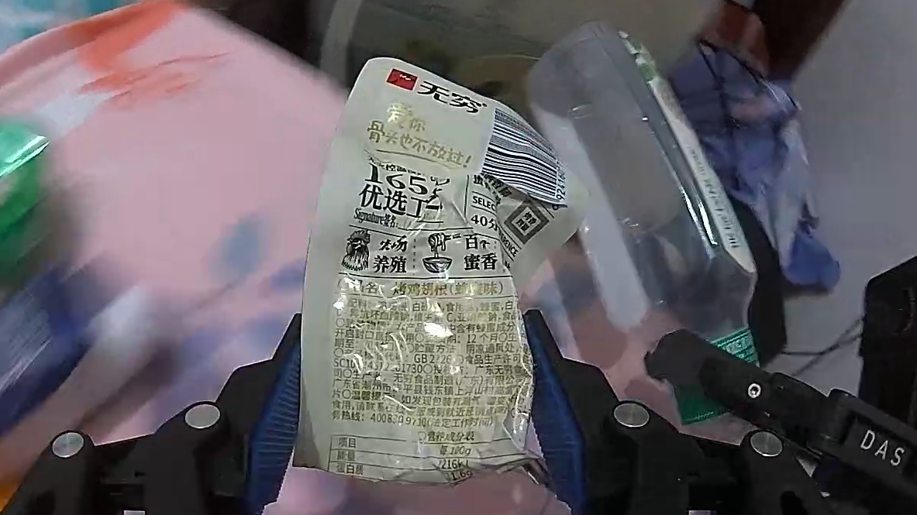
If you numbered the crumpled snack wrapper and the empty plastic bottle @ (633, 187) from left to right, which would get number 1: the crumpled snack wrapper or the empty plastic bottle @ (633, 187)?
the crumpled snack wrapper
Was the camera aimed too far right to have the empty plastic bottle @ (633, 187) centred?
no
